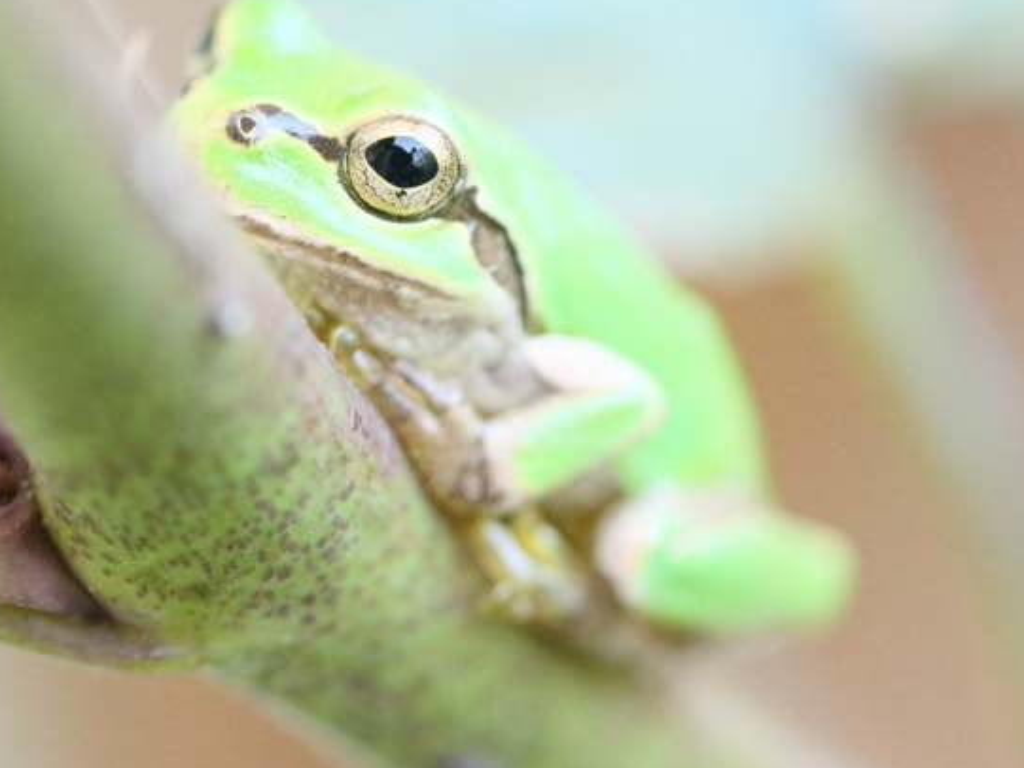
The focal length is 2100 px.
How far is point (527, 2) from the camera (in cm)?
10.1
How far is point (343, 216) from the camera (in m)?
0.07
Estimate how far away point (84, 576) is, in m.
0.05
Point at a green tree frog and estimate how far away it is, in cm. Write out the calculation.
Location: (508, 337)
Edge pixels: (212, 29), (776, 628)
Apparent size = √((776 − 212)² + (628 − 29)²) = 823 px
True size ≈ 2.9 cm
Distance from the camera = focal length × true size ÷ apparent size = 2100 × 2.9 ÷ 823 = 7.4 cm
